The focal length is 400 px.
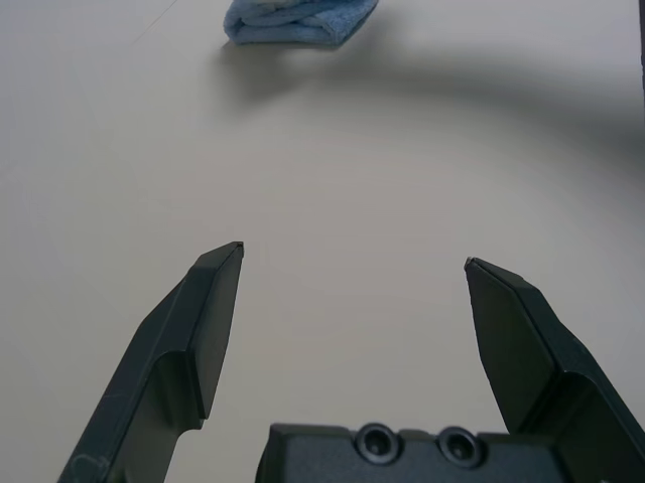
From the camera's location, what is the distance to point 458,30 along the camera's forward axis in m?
0.37

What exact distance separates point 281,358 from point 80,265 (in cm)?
20.0

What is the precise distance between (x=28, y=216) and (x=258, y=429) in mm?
309

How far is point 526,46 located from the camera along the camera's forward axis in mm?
338

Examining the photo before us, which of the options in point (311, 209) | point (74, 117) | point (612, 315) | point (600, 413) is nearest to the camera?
point (600, 413)

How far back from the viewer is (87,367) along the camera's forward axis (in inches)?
10.47

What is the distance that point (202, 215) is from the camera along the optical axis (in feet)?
1.04

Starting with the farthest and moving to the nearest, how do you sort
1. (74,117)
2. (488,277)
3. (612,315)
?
(74,117) → (612,315) → (488,277)

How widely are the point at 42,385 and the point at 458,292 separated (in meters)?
0.28

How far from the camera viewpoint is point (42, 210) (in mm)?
367

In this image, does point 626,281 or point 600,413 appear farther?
point 626,281

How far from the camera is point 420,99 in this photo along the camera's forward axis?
1.091 ft

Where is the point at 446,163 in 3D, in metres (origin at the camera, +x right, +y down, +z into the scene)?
(0.090, -0.058, 0.288)

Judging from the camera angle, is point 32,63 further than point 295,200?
Yes

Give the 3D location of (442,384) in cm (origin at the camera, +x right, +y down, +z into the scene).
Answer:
(6.1, 7.1, 20.1)

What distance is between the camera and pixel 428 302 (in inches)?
9.01

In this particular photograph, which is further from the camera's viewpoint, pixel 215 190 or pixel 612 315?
pixel 215 190

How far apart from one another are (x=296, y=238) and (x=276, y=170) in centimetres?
7.4

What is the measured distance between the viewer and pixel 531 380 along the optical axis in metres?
0.09

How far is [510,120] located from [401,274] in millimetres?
157

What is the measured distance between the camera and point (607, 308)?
21.1 cm

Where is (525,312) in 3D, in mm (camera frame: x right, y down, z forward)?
(46, 16, 91)

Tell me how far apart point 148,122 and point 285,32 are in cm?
16.7
